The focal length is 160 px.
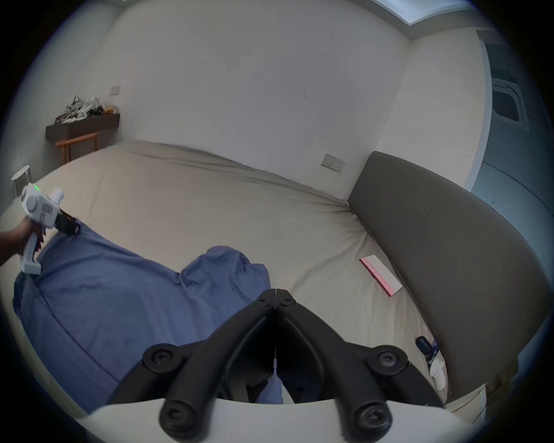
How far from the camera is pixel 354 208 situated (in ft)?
3.799

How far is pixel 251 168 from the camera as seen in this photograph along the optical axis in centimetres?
114.7

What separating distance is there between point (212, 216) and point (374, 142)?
1.299 meters

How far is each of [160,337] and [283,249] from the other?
414mm

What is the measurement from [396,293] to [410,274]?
136 millimetres

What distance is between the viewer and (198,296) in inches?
11.43

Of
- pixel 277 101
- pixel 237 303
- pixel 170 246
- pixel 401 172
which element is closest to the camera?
pixel 237 303

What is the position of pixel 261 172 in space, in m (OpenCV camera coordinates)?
(-0.112, -0.362, 1.151)

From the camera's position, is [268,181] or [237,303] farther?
[268,181]

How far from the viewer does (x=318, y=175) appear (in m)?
1.225

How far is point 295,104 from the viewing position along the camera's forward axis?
0.955 meters

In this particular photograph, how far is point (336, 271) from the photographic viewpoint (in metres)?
0.511

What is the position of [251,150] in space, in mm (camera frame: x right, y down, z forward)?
(-190, -524, 1125)

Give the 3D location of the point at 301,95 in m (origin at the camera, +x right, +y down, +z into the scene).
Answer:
(0.168, -0.883, 0.918)

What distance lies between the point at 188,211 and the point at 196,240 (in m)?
0.149

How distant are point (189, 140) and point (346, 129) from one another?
120.0cm

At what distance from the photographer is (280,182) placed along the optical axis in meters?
1.081

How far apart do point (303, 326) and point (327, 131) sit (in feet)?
4.157

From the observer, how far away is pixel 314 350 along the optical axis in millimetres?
52

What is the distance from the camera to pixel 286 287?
0.393 m

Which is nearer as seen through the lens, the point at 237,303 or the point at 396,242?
the point at 237,303

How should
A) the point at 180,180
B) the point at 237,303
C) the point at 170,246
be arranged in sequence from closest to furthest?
the point at 237,303 → the point at 170,246 → the point at 180,180
